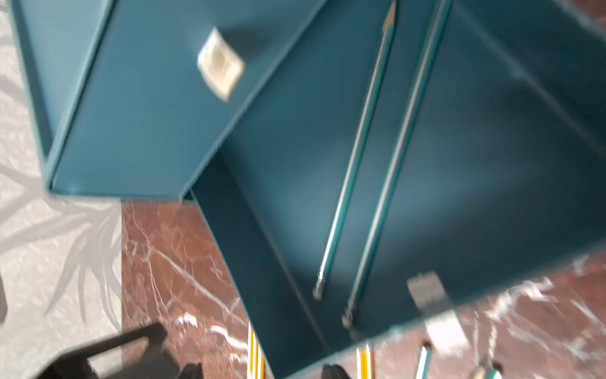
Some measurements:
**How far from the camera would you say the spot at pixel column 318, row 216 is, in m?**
0.210 meters.

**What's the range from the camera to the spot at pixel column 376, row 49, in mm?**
194 millimeters.

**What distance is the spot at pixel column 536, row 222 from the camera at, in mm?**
157 millimeters.

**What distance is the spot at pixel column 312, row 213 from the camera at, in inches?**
8.4 inches.

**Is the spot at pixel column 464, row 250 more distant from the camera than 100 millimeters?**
Yep.

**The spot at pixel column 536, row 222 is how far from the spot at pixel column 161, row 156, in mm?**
191 millimeters.

